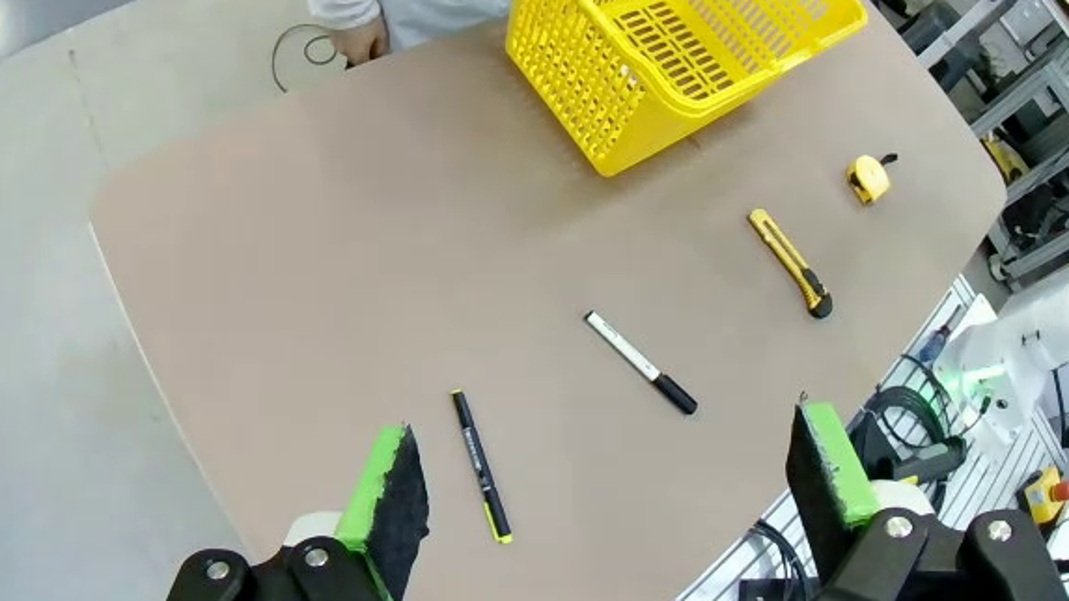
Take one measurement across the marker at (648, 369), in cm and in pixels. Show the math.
Actual size ≈ 13.9 cm
Endpoints: (586, 314), (694, 411)
Size in pixels = √((694 − 586)² + (411 − 314)²) = 145 px
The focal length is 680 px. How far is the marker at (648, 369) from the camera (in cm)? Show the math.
Depth = focal length × actual size ÷ size in pixels = 680 × 13.9 ÷ 145 = 65.2 cm
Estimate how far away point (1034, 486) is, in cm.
86.7
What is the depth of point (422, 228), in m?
0.61
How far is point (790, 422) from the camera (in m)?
0.64
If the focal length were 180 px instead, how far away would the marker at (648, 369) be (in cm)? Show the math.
Depth = focal length × actual size ÷ size in pixels = 180 × 13.9 ÷ 145 = 17.3 cm
